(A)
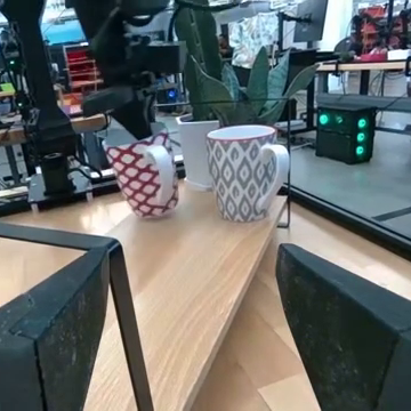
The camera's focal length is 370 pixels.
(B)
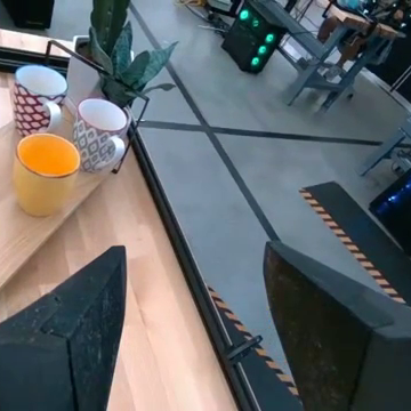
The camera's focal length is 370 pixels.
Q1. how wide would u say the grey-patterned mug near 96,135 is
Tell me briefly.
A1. My estimate is 3.0 in.

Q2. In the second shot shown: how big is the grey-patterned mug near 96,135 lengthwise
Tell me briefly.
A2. It's about 4.5 in long.

